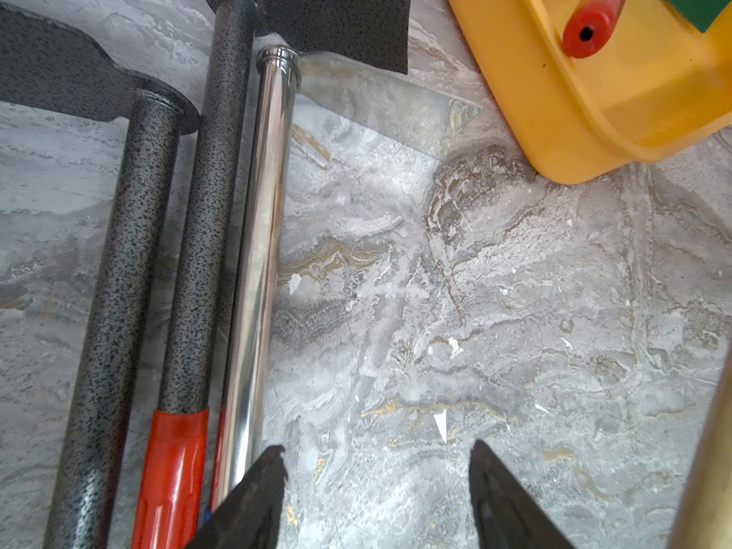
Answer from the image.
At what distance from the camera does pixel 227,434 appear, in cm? 15.0 cm
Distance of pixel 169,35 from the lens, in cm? 20.3 cm
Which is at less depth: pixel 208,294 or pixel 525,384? Pixel 208,294
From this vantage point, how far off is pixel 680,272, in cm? 28.1 cm
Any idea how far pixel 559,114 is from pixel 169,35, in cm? 25.6 cm
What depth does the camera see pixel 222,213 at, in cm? 16.8 cm
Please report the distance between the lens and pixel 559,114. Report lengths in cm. 20.3 cm
